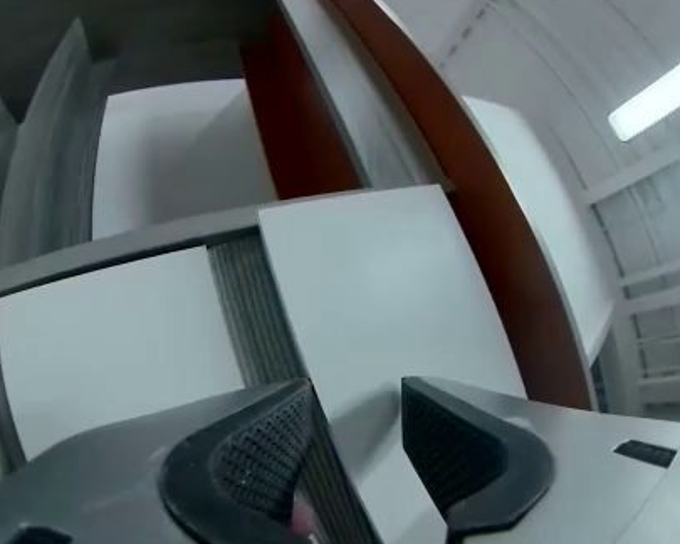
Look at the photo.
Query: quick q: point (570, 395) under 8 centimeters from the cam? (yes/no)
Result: No.
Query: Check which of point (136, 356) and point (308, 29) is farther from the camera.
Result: Point (308, 29).
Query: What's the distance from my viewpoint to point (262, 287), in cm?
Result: 12.6 centimeters.
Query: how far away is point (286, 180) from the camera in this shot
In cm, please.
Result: 41.7 centimeters.
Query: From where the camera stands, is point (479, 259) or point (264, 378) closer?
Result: Point (264, 378).
